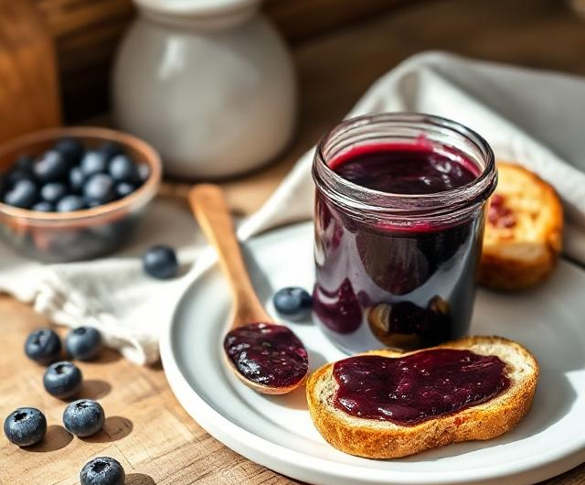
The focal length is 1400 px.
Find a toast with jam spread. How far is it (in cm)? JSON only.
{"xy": [421, 397], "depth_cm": 55.5}
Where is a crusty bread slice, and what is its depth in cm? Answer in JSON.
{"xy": [430, 428], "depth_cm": 54.5}
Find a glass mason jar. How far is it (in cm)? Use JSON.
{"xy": [398, 240], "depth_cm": 56.9}
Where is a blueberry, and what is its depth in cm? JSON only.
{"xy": [83, 417], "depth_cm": 57.2}
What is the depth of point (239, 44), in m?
0.73
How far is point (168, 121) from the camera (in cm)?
73.7
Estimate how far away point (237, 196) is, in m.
0.75
